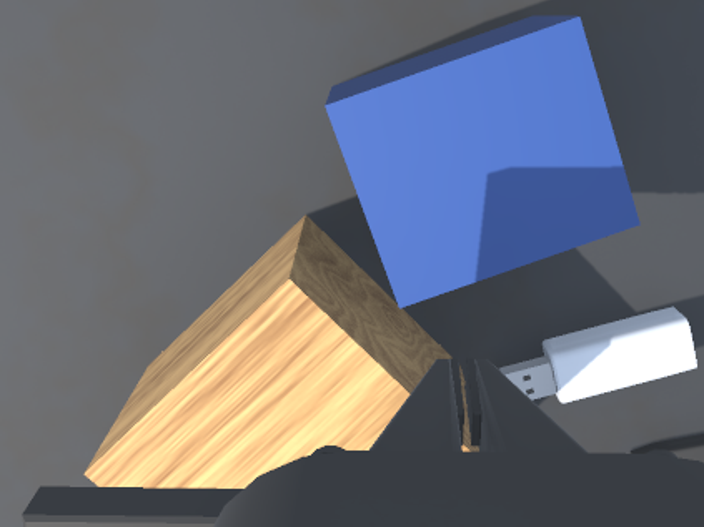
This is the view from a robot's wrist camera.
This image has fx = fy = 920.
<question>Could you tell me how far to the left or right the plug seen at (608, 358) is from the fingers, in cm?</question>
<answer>Roughly 3.8 centimetres to the right.</answer>
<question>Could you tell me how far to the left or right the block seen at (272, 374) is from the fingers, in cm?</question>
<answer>Roughly 3.3 centimetres to the left.</answer>
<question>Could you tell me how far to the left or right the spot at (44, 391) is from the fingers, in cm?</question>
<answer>Roughly 9.6 centimetres to the left.</answer>
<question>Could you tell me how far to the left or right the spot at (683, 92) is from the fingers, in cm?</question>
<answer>Roughly 5.5 centimetres to the right.</answer>
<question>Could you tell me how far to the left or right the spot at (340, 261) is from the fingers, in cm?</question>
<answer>Roughly 2.4 centimetres to the left.</answer>
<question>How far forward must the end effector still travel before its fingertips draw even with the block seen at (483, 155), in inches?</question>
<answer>That'd be 1.1 inches.</answer>
